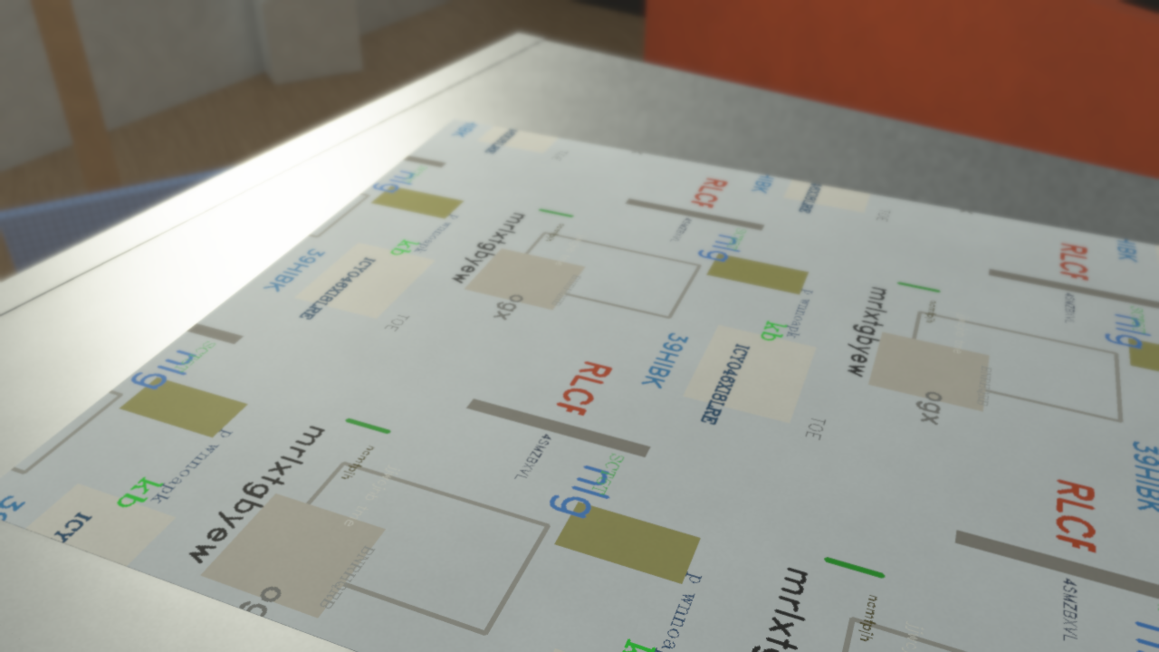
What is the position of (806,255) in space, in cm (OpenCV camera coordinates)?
(6.5, -2.0, 28.6)

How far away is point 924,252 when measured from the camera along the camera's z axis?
0.288 meters

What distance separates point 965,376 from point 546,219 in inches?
5.01

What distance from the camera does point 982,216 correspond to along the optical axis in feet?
1.004

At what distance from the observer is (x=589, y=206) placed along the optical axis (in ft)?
1.013

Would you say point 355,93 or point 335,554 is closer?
point 335,554

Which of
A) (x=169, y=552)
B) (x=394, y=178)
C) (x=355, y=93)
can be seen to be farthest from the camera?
(x=355, y=93)

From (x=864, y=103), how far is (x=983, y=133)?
0.134 metres

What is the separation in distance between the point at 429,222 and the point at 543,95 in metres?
0.105

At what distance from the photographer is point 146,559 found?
7.51 inches

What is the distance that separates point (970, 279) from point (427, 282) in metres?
0.149

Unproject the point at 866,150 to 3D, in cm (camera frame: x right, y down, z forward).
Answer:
(9.8, -6.0, 34.4)

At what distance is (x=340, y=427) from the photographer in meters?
0.223

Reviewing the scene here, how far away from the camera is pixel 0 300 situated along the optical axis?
0.262 metres

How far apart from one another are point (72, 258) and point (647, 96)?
0.208 metres

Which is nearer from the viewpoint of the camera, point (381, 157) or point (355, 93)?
point (381, 157)

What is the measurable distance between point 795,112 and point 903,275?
0.374ft

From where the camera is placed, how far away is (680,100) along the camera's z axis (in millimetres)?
379

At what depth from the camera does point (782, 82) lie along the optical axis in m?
0.977

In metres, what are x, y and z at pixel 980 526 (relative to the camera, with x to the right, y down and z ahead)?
(0.080, 0.040, 0.200)

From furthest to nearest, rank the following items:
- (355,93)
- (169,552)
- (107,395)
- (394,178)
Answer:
(355,93) → (394,178) → (107,395) → (169,552)

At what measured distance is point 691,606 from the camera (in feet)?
0.601

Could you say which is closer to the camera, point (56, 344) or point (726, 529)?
point (726, 529)
